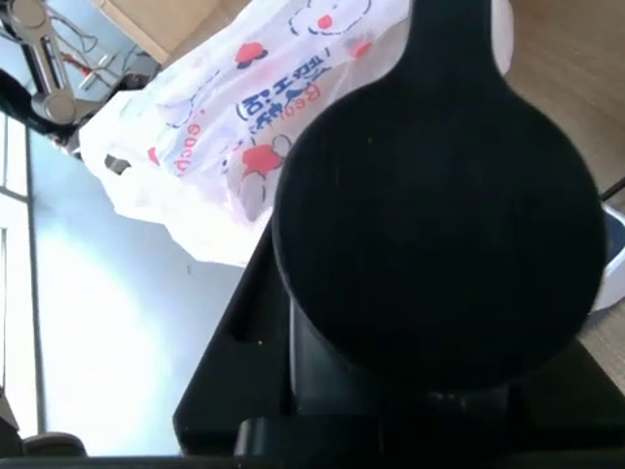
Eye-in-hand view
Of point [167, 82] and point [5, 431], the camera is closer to point [167, 82].
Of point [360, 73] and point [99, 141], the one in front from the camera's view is point [99, 141].
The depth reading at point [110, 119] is 31.1 cm.
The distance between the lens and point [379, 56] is 41.0 cm.
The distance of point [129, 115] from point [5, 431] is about 40.1 cm.
